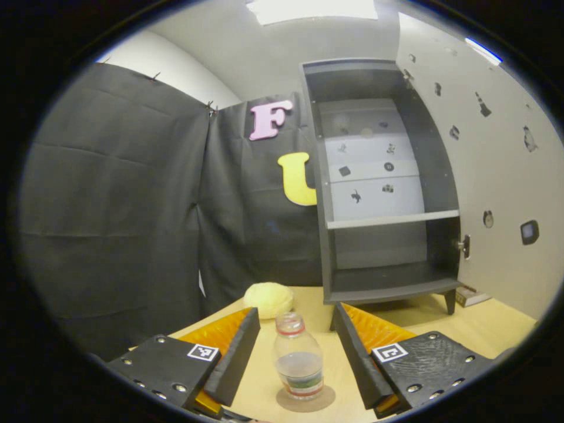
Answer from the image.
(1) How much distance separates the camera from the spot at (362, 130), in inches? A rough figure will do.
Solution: Maybe 27in.
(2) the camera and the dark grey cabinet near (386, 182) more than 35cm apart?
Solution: Yes
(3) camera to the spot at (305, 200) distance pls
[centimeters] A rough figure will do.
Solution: Somewhere near 91cm.
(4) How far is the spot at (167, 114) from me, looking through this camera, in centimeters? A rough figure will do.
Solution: 89cm.
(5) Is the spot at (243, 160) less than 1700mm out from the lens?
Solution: Yes
